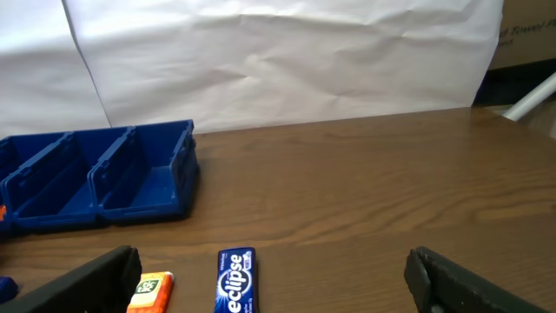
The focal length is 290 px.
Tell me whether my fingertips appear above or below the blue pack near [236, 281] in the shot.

above

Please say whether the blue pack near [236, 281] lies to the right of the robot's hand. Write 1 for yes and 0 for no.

0

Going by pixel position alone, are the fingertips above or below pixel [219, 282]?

above

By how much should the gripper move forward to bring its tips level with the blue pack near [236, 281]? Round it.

10cm

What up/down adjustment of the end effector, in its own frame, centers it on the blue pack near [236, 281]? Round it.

down 15cm

